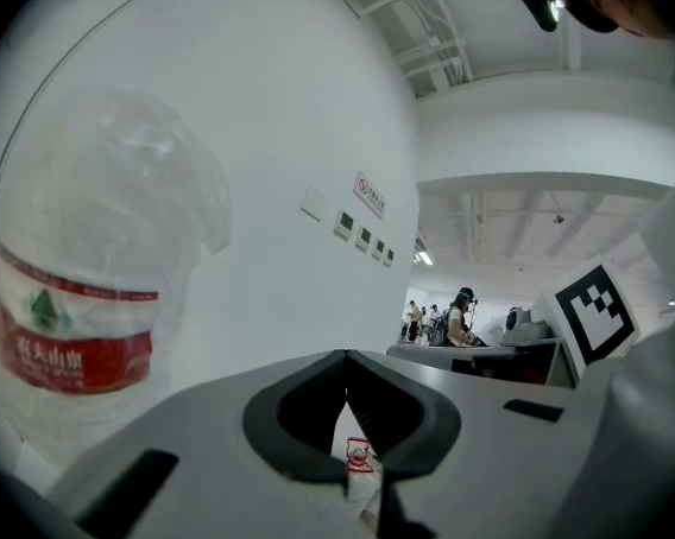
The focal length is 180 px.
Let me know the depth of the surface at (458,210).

approx. 308.1 centimetres

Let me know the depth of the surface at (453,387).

approx. 6.1 centimetres

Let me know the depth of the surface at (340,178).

approx. 60.9 centimetres

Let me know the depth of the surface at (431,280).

approx. 539.7 centimetres

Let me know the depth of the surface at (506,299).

approx. 406.4 centimetres

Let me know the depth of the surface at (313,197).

approx. 52.8 centimetres

